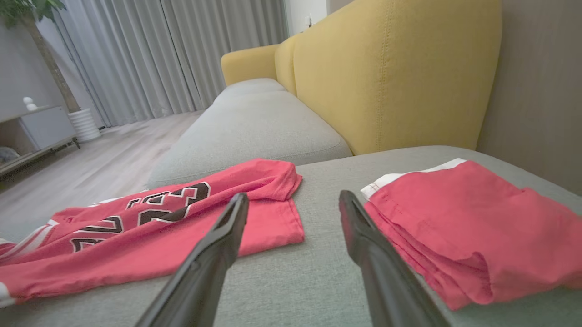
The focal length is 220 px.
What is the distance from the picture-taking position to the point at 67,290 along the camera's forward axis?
0.21 meters

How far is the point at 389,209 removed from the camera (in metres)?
0.23

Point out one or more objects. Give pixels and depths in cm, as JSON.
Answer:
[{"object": "garment", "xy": [150, 227], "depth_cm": 26.3}]

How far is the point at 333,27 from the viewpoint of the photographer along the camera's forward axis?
0.66 meters

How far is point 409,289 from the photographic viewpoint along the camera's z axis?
0.06 metres

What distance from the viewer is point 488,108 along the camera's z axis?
530mm

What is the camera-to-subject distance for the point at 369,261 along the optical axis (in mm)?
75

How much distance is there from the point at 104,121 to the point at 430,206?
427.9 centimetres

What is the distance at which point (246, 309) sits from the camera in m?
0.18

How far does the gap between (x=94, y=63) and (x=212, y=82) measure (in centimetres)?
155.1

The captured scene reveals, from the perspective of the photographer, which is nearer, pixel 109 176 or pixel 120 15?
pixel 109 176

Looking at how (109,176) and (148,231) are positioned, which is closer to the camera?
(148,231)

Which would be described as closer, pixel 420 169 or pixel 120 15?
pixel 420 169

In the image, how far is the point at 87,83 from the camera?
117.45 inches

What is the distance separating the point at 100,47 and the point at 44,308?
397.2cm

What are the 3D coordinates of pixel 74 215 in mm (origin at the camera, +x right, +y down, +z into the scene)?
(-344, 54, 343)

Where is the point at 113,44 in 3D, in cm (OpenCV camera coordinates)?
(-235.0, -181.2, 284.9)

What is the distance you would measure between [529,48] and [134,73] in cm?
393.1
